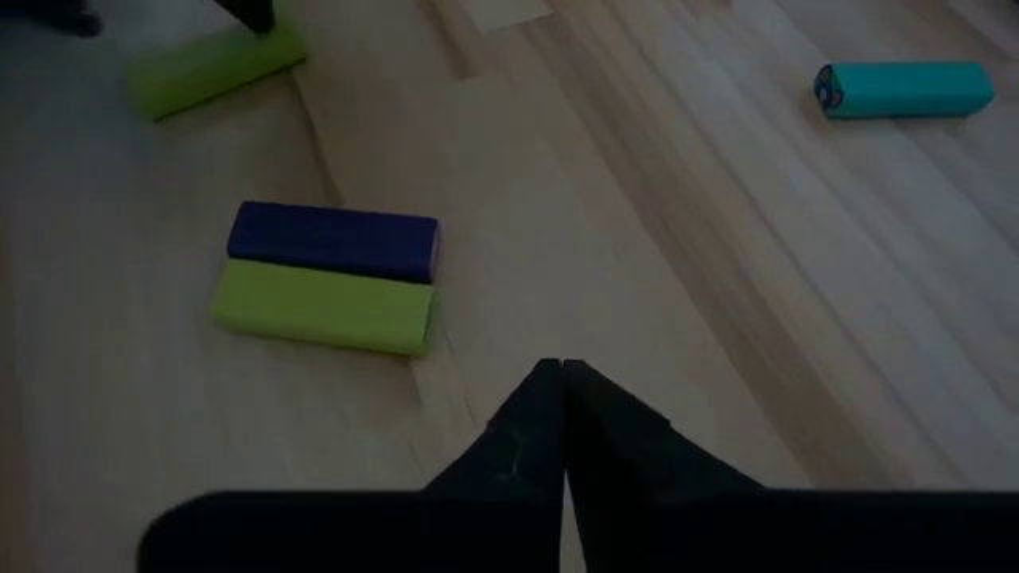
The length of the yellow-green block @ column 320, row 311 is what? around 7.5 centimeters
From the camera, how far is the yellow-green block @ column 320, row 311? around 17.9 centimeters
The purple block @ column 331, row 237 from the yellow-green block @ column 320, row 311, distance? around 2.9 centimeters
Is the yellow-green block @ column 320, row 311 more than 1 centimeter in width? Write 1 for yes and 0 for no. 1
